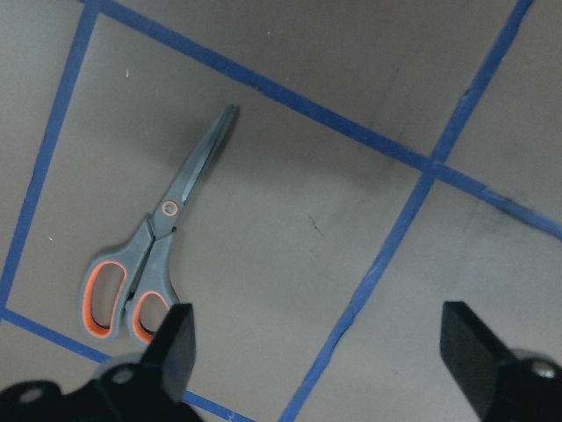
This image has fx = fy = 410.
Can you tell if pixel (316, 66) is closer to the camera than pixel (208, 381)? Return JSON.
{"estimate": true}

Tell me the distance from the viewpoint to pixel (228, 237). In centimetres, please. Roughly is fine. Return JSON.
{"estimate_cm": 28}

Estimate the distance that separates pixel (228, 237) and pixel (205, 360). In centimetres, please. Roughly is fine. Return JSON.
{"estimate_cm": 10}

Out of pixel (205, 360) and pixel (516, 61), which is closer in? Return JSON.
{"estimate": "pixel (516, 61)"}

